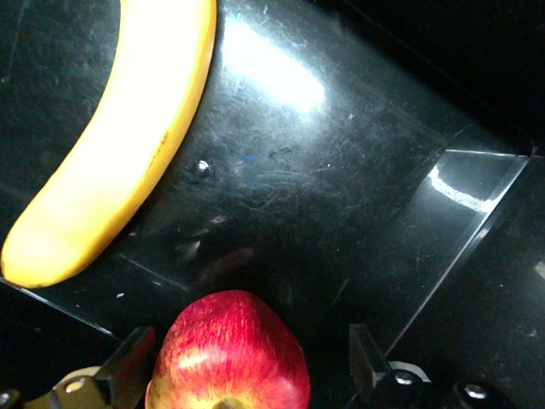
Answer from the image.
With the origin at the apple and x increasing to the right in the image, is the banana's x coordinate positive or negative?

Negative

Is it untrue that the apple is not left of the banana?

No

